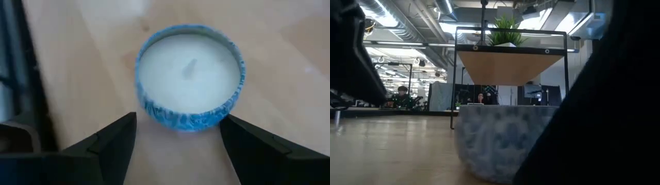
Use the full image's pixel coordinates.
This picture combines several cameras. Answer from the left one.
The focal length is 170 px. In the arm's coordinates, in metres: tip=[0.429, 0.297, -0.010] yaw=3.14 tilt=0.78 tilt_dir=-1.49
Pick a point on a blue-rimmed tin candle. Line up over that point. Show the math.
Blue-rimmed tin candle: pixel (190, 76)
Going straight down, the gripper lands at: (180, 120)
Error right in the picture ≈ 0.006 m
Error up in the picture ≈ 0.019 m
Picture right, in the arm's axes = (cos(yaw), sin(yaw)) = (cos(3.14), sin(3.14)) = (-1.000, 0.002)
Picture up, in the arm's axes = (-sin(yaw), cos(yaw)) = (-0.002, -1.000)
Move = error right · picture right + error up · picture up = 0.006 · (-1.000, 0.002) + 0.019 · (-0.002, -1.000) = (-0.006, -0.019) m
New position = tip + move = (0.429, 0.297) + (-0.006, -0.019) = (0.423, 0.278) m
Length of the move = √((-0.006)² + (-0.019)²) = 0.01992 m
Lined up before moving (within 0.02 m)? 0.01992 < 0.02, so yes
